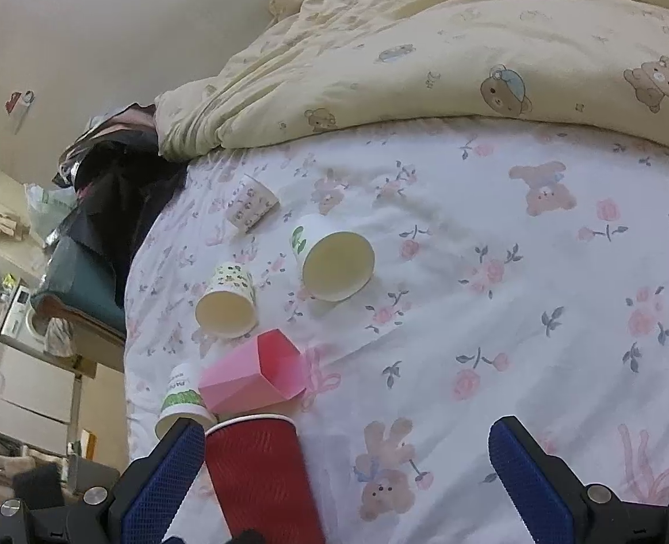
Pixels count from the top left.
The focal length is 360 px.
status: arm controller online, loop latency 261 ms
Question: Compare the depth of the surface at (217, 34) and the surface at (46, 341); which is closer to the camera?
Answer: the surface at (46, 341)

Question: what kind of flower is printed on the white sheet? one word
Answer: roses

Question: Does the surface at (135, 472) lie farther from the camera than the yellow bear-print duvet at (476, 41)?
Answer: no

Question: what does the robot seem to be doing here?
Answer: it looks like it's picking up or gathering paper cups on a bed.

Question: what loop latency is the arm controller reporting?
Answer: the loop latency is 261 ms.

Question: The surface at (511, 273) and the surface at (467, 91): how much farther off is the second one? A rough figure will do.
Answer: 6 centimetres

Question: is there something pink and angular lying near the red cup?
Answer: yes, there is

Question: Please compute the straight-line distance between the surface at (103, 66) and the surface at (135, 472). A rough figure will do.
Answer: 177 centimetres

